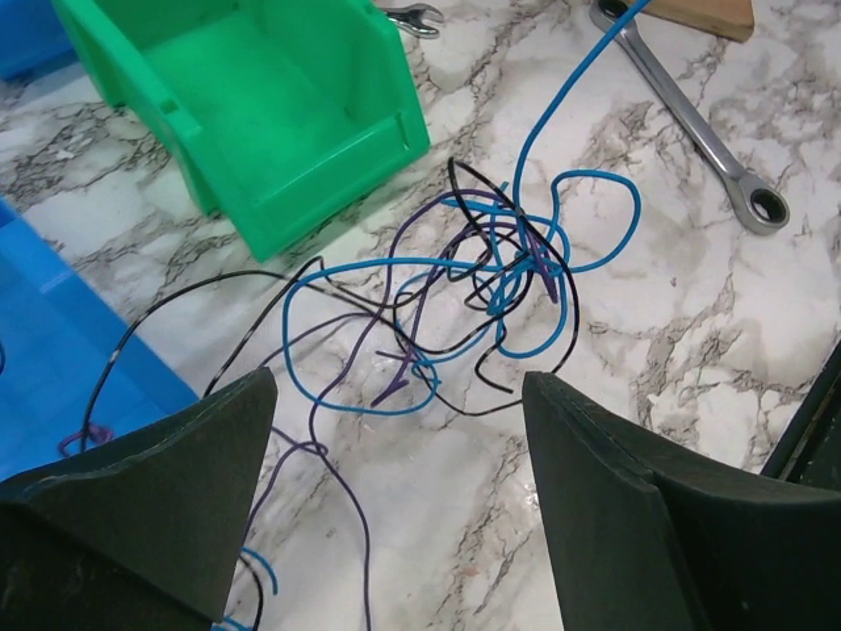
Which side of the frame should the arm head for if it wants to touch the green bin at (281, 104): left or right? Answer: left
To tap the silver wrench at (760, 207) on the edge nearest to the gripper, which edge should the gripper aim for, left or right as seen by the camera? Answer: left
